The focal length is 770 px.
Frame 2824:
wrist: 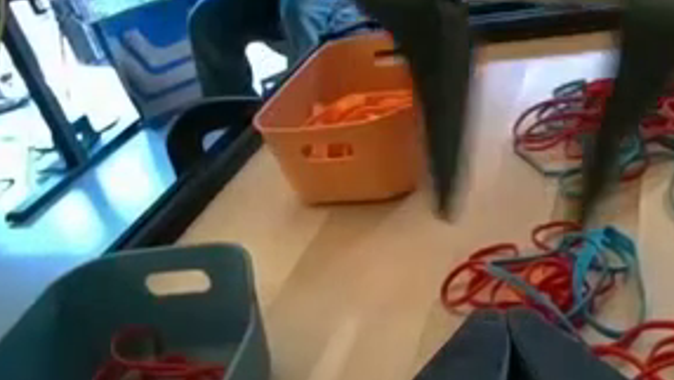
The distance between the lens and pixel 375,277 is 406 mm.
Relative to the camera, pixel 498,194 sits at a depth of 442 mm.
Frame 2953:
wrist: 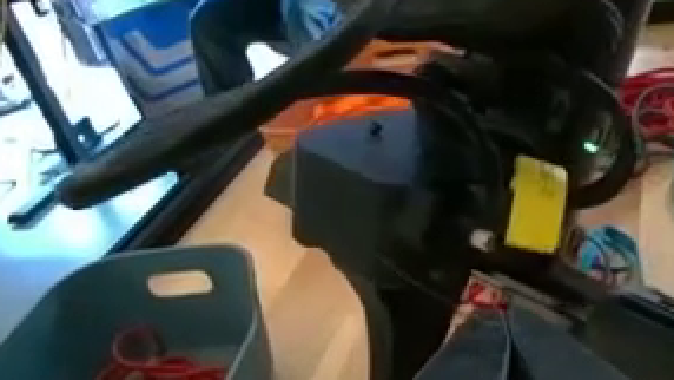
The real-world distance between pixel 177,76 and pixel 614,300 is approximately 2925 mm.
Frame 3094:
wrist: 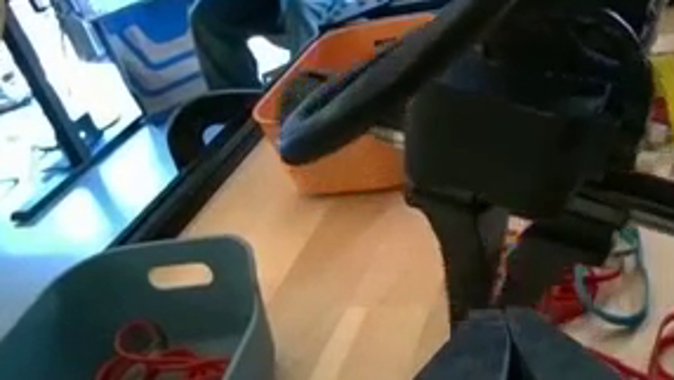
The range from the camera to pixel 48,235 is 2566 mm.
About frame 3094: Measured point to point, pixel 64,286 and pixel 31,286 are 2062 mm apart.
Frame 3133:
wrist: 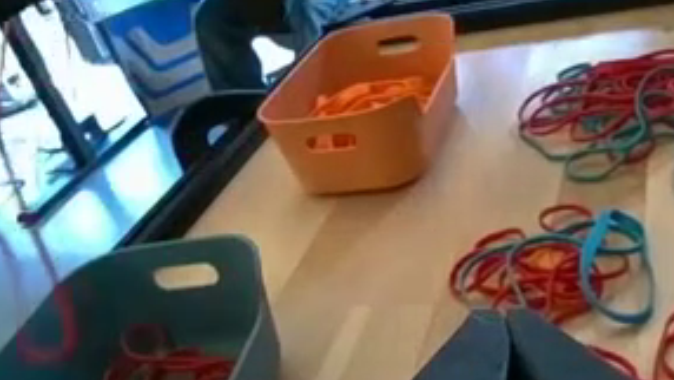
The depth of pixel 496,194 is 430 mm.
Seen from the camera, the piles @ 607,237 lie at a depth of 363 mm.
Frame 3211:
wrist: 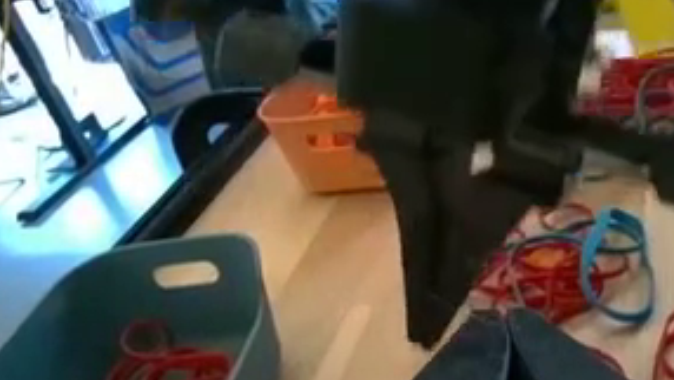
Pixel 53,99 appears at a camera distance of 2829 mm.
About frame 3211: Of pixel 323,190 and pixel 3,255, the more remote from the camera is pixel 3,255.
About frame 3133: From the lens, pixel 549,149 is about 454 mm away.
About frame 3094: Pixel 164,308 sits 383 mm from the camera.
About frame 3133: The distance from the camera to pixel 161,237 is 493 mm.
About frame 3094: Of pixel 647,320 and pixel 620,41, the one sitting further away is pixel 647,320.
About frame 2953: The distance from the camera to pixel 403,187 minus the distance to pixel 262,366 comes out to -137 mm.
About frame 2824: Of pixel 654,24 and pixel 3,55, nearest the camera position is pixel 654,24.
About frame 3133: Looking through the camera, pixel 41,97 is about 2829 mm away.
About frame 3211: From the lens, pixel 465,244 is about 251 mm away.
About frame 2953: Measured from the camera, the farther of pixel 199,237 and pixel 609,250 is pixel 199,237.
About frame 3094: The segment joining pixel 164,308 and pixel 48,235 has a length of 2336 mm.
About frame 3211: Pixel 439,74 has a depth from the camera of 192 mm.
